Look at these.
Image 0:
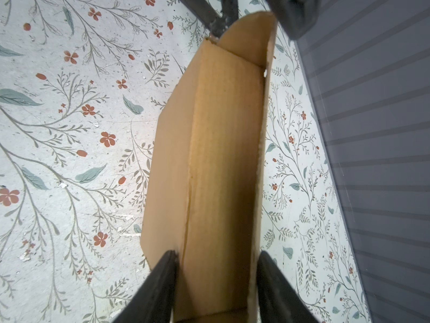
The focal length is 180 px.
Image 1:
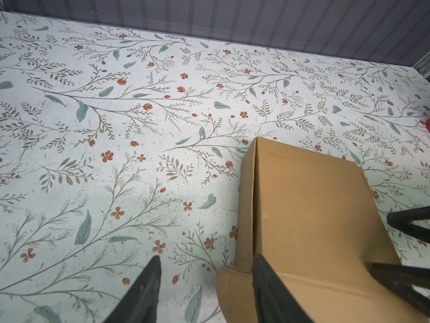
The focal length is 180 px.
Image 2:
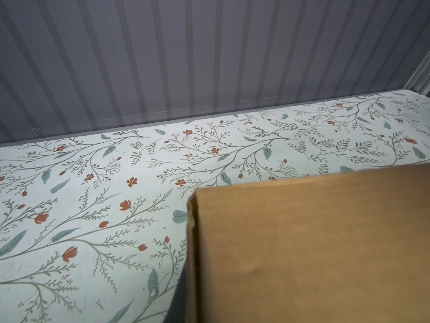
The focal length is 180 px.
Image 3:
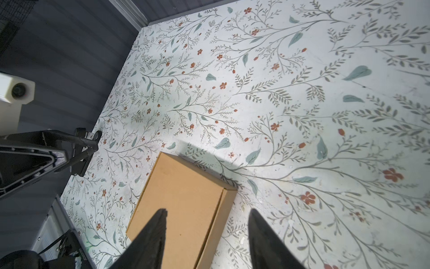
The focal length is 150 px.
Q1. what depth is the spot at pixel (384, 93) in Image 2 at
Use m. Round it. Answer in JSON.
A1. {"answer_m": 0.51}

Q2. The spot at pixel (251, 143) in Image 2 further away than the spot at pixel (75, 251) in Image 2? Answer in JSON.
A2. {"answer": true}

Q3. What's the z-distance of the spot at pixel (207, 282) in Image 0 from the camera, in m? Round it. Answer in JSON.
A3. {"answer_m": 0.09}

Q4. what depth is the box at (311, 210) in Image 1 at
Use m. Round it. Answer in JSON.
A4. {"answer_m": 0.19}

